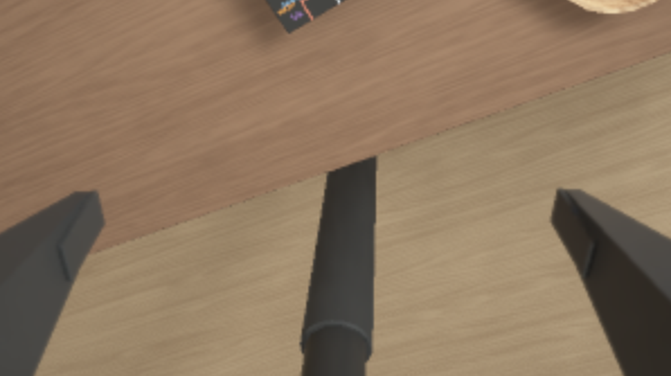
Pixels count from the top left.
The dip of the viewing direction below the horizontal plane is 56 deg.
